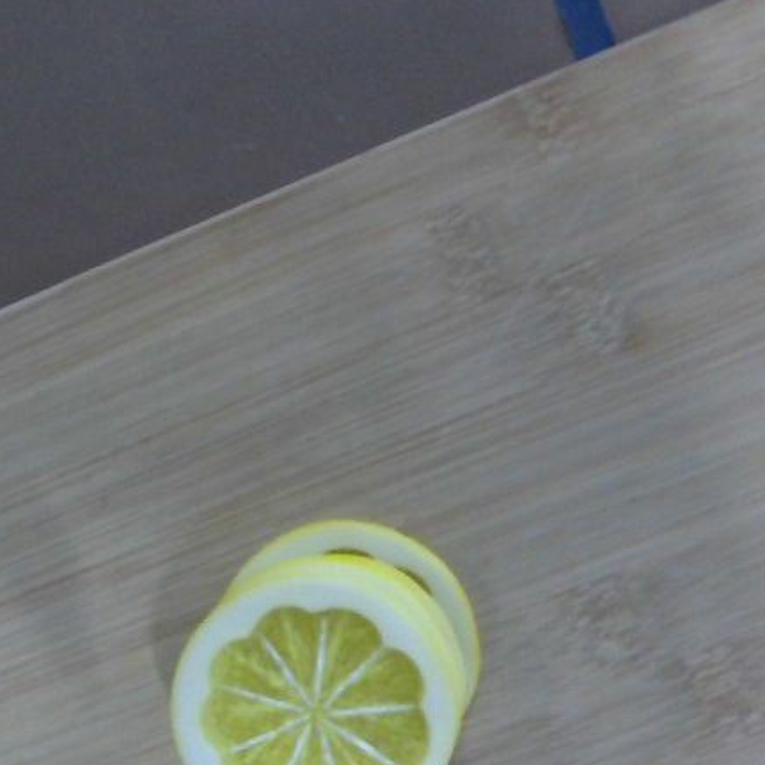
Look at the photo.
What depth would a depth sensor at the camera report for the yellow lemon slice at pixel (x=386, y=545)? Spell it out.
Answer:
nineteen centimetres
